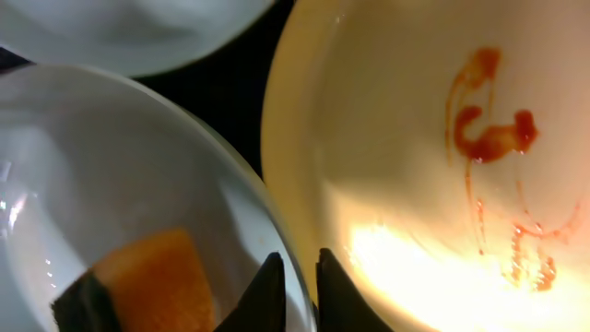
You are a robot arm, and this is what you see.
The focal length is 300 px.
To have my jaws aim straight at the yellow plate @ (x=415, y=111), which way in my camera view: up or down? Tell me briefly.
Head up to aim at the yellow plate @ (x=415, y=111).
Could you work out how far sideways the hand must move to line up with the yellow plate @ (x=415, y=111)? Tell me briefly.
Roughly 42 mm to the right.
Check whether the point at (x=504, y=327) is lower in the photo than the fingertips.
Yes.
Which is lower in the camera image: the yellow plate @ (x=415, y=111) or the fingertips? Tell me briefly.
In the camera image, the fingertips appear lower than the yellow plate @ (x=415, y=111).
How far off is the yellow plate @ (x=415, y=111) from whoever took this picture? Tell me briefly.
That's 103 mm.
